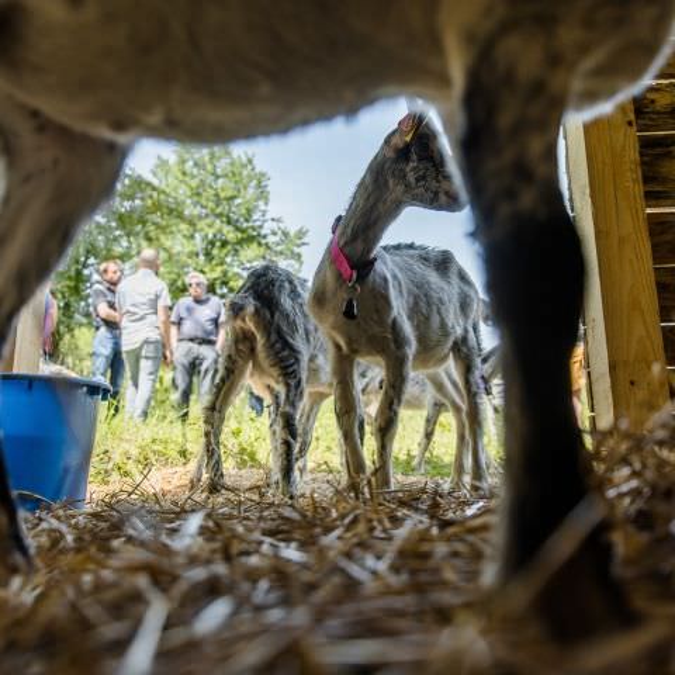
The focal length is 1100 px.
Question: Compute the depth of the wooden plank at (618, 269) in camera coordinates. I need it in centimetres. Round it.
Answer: About 233 centimetres.

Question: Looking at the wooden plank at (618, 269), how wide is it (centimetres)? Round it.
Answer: Approximately 13 centimetres.

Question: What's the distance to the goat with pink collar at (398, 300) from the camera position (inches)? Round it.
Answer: Roughly 117 inches.

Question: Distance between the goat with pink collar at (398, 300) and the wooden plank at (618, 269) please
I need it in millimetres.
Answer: I get 767 millimetres.

